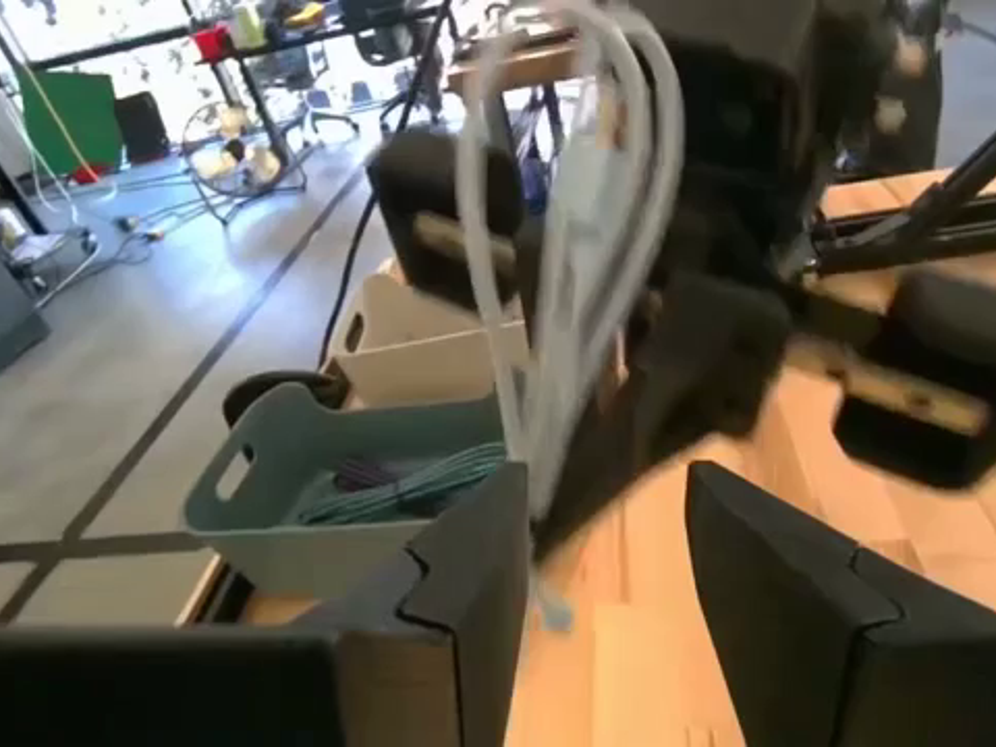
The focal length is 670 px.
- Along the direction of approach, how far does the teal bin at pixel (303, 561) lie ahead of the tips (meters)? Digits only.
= 0.232
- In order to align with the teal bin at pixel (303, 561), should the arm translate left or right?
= left
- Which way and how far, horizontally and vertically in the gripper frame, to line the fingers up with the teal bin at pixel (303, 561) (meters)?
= left 0.154 and down 0.176
